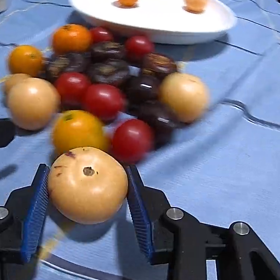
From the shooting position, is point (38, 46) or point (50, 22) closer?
point (38, 46)

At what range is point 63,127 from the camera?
136mm

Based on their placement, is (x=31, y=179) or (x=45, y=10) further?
(x=45, y=10)

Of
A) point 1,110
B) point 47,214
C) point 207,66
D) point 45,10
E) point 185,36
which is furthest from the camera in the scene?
point 45,10

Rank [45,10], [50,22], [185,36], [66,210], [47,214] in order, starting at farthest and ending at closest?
[45,10] → [50,22] → [185,36] → [47,214] → [66,210]

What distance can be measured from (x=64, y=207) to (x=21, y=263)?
4.1 centimetres

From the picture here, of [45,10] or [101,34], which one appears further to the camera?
[45,10]

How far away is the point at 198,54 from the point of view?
0.273m

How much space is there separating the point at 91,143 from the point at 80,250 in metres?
0.065

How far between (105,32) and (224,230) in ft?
0.758

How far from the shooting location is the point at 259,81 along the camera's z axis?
0.747ft

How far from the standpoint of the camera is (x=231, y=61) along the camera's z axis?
0.269 metres

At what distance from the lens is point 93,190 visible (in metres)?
0.101

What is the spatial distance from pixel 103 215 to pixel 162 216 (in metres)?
0.032

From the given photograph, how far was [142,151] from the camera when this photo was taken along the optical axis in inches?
5.83

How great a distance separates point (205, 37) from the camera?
0.248 metres

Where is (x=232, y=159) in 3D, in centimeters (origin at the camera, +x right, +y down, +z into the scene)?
(7.4, 1.7, 17.2)

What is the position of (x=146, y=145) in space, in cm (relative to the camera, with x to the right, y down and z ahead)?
(0.4, 0.4, 14.9)

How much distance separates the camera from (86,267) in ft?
0.353

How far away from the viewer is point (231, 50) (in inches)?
11.47

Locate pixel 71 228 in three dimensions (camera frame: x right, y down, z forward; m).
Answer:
(-0.037, 0.052, 0.121)

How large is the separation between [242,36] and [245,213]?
30.4cm

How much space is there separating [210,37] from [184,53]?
41mm
